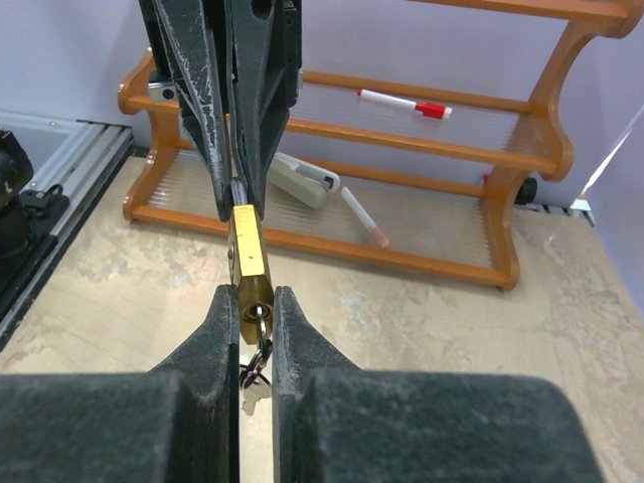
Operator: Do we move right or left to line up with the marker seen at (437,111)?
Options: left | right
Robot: right
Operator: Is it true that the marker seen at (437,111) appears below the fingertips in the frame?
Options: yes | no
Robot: no
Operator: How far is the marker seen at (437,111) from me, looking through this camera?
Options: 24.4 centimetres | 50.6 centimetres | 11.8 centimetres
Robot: 50.6 centimetres
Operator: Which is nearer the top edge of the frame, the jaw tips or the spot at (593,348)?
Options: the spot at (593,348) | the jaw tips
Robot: the jaw tips
